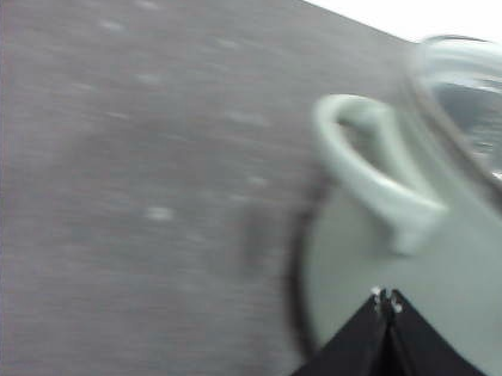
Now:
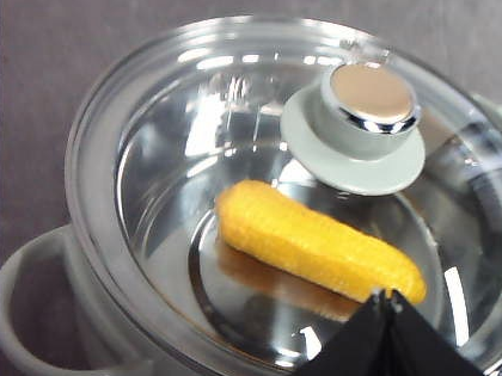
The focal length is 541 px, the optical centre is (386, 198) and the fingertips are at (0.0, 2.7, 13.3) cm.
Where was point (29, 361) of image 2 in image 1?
[351, 154]
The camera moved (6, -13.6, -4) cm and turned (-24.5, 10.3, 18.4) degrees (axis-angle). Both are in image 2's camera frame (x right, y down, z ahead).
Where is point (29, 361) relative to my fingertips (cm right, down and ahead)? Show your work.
Match in image 1: (351, 154)
Lens distortion: small
Without the rotation = (351, 154) rotated by (24.5, -10.3, -18.4) degrees = (184, -71)
Disparity in y = -71 - 361 = -432 px
Pixels from centre = -71 - 198 = -269 px
Depth = (focal length * move down - pixels from centre * move ahead) / disparity = (541 * (-13.6) - (-269) * (-4)) / (-432) = (-7357.6 - 1076) / (-432) = -8433.6 / (-432) = 19.5 cm
Right of the camera = (x - centre x) * depth / focal length = (29 - 386) * 19.5 / 541 = -12.9 cm
Down from the camera = (y - centre y) * depth / focal length = (361 - 198) * 19.5 / 541 = 5.9 cm
Offset = (right, down, depth) - fingertips = (-12.9, 5.9, 19.5) - (0.0, 2.7, 13.3) = (-12.9, 3.2, 6.2) cm
Between the fingers? no
